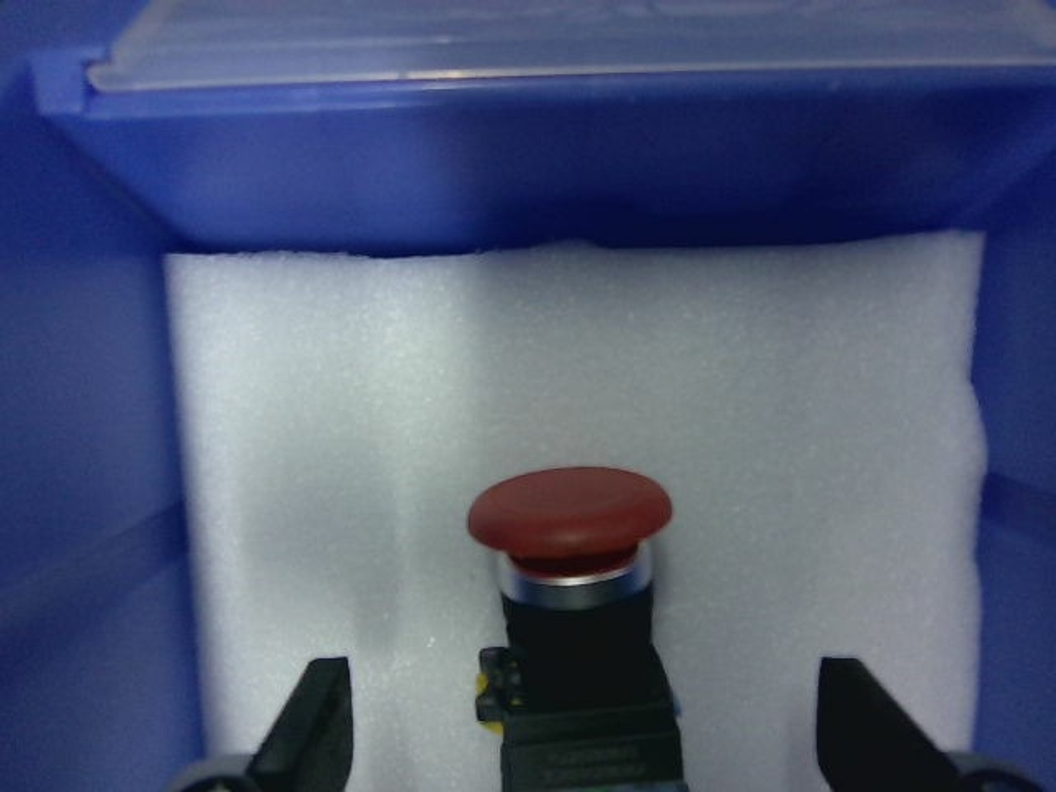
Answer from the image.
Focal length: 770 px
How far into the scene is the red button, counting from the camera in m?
0.146 meters.

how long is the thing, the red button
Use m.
0.041 meters.

